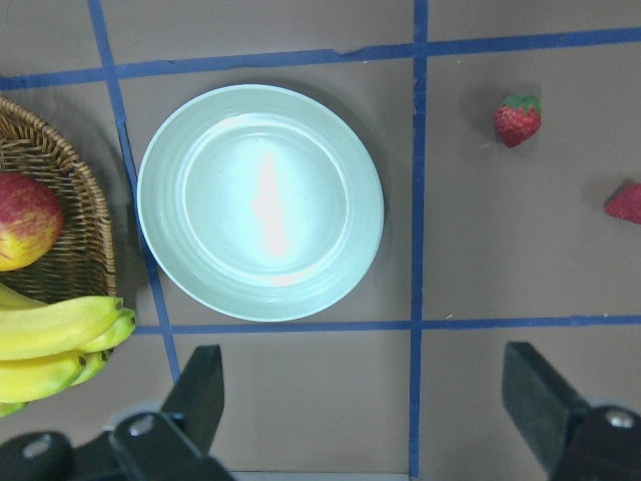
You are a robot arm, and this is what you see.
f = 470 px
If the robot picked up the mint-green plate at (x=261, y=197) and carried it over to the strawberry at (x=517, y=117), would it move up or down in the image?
up
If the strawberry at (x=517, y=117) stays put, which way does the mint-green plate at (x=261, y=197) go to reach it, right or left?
right
